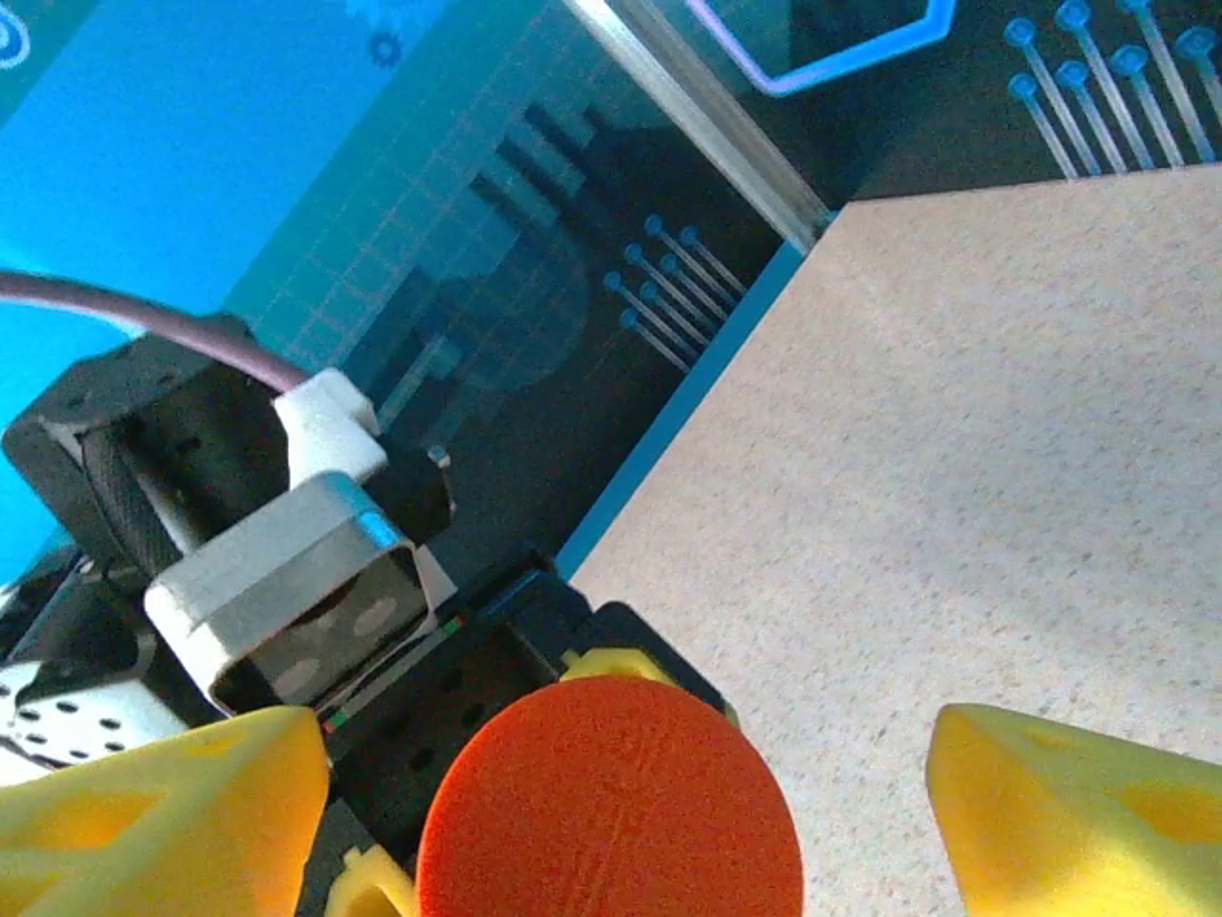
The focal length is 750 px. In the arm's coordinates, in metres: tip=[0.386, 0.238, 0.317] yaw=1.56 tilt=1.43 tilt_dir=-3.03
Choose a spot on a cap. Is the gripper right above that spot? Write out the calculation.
Cap: at (608, 812)
Where the gripper would land: (664, 767)
Offset right in the image ≈ -0.007 m
Offset up in the image ≈ -0.005 m
Image right, in the arm's axes = (cos(yaw), sin(yaw)) = (cos(1.56), sin(1.56)) = (0.011, 1.000)
Image up, in the arm's axes = (-sin(yaw), cos(yaw)) = (-1.000, 0.011)
Move = offset right * image right + offset up * image up = -0.007 * (0.011, 1.000) + (-0.005) * (-1.000, 0.011) = (0.005, -0.007) m
New position = tip + move = (0.386, 0.238) + (0.005, -0.007) = (0.391, 0.231) m
Length of the move = sqrt(0.005^2 + (-0.007)^2) = 0.009 m
Lined up (within 0.02 m)? 0.009 < 0.02, so yes
